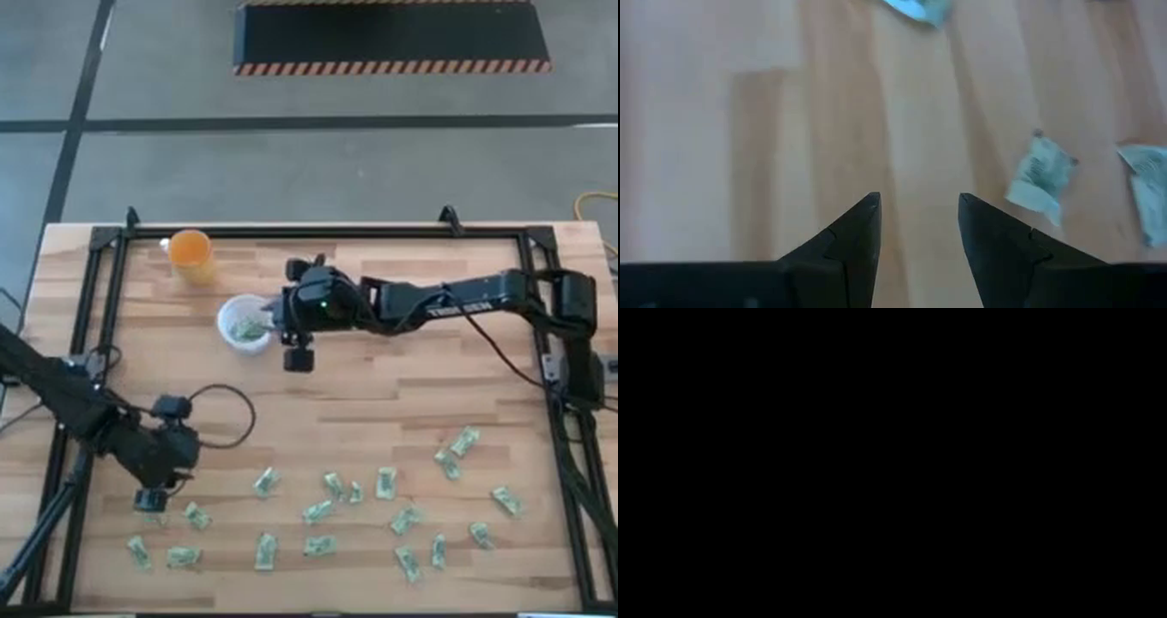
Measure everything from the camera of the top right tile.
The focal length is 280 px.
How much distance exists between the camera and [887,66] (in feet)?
0.524

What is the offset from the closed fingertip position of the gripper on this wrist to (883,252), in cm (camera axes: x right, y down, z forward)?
(-1.7, 3.1, 3.7)

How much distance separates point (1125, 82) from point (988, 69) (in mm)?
86

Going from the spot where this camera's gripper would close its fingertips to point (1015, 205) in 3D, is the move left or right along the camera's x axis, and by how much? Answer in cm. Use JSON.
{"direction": "right", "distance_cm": 5.6}

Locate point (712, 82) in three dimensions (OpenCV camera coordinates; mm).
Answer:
(-102, -41, 153)

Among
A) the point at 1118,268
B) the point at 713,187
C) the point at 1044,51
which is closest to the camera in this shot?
the point at 1118,268

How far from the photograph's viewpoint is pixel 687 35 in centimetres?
15.6

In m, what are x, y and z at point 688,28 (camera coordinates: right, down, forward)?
(-0.118, -0.073, 0.156)

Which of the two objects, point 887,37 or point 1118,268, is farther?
point 887,37

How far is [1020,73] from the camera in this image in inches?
6.46

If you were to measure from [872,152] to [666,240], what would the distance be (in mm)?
115

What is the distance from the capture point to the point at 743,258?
0.464ft

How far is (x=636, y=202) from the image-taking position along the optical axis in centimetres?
14.2

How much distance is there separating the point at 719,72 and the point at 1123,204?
24.1cm

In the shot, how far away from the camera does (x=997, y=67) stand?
164 millimetres

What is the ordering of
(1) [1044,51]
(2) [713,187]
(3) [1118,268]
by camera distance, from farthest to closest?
(1) [1044,51]
(2) [713,187]
(3) [1118,268]

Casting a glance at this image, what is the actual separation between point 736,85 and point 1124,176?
0.748ft

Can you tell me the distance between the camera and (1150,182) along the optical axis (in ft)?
0.507

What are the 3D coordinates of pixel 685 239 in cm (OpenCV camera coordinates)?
(-10.8, 4.3, 14.1)

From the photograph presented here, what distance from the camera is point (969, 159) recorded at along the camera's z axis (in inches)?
6.11

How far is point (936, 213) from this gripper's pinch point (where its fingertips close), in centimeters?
4.4

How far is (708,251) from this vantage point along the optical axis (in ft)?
0.462

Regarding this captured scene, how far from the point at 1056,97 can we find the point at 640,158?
0.235 metres

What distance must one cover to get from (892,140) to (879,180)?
24mm

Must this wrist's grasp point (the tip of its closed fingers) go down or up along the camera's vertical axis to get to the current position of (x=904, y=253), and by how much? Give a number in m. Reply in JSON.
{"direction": "down", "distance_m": 0.032}

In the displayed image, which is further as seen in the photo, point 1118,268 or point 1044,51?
point 1044,51
